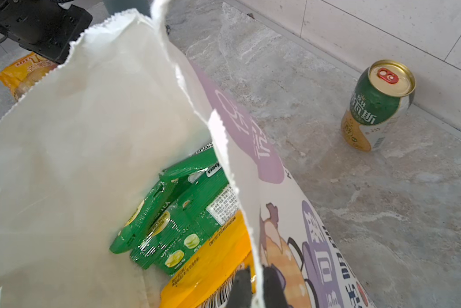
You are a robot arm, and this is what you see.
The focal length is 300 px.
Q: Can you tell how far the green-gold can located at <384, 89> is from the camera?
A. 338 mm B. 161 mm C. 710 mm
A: A
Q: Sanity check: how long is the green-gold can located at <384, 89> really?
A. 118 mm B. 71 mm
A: A
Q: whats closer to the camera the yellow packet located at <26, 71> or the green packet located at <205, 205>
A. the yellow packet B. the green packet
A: B
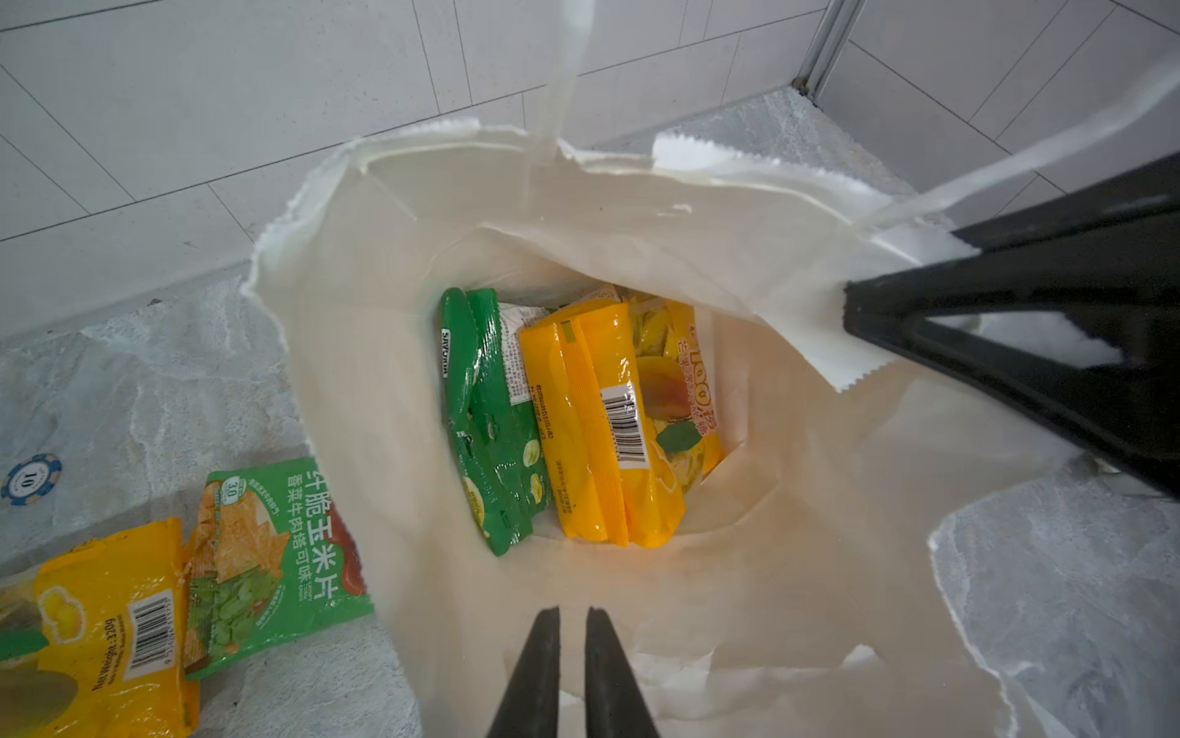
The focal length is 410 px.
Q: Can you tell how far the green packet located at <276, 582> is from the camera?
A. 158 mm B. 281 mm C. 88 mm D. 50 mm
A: B
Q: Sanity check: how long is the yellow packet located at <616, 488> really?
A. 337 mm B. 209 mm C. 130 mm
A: C
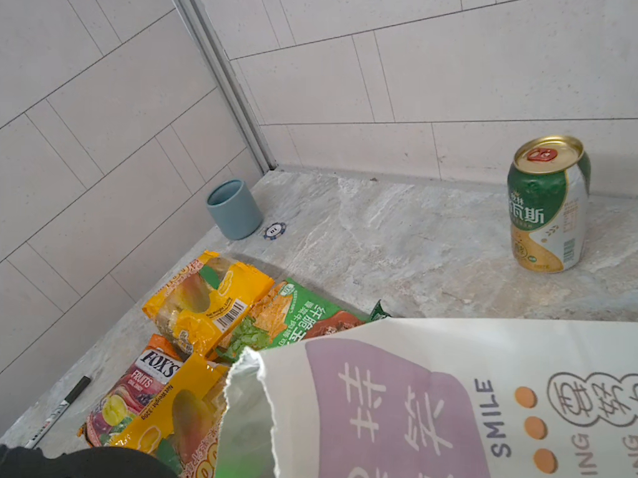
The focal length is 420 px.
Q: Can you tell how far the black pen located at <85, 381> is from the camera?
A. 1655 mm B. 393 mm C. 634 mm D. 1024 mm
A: C
